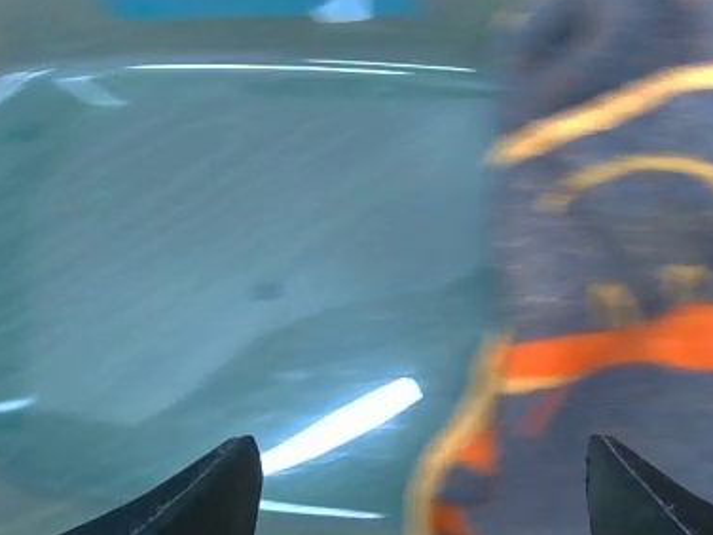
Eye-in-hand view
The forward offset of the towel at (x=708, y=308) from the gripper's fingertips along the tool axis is 5.7 cm.
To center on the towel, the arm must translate right.
